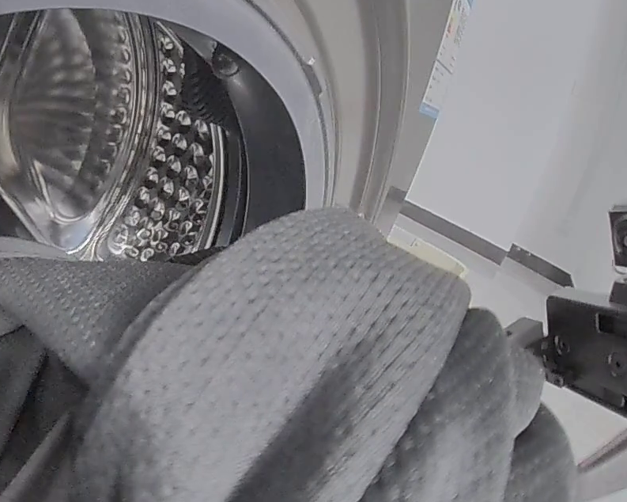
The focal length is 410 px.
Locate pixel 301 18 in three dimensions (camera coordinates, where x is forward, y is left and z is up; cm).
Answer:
(15.2, -0.1, 9.0)

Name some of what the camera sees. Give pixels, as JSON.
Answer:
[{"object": "drum", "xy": [96, 107]}]

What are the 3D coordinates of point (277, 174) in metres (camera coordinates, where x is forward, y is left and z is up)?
(0.213, 0.018, 0.039)

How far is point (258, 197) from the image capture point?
0.774ft

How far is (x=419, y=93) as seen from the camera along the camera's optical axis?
0.287 metres

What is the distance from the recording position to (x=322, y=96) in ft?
0.621

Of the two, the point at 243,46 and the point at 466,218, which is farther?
the point at 466,218

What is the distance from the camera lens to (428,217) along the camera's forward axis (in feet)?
8.141

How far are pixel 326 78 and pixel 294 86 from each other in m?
0.032

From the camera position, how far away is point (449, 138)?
7.504 ft

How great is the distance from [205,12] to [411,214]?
8.170ft

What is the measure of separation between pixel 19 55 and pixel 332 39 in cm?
29.4

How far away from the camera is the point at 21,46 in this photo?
27.0 centimetres

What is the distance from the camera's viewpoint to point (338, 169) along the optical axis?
249 mm

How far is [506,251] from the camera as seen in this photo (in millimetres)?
2404

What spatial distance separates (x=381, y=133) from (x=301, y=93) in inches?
4.26
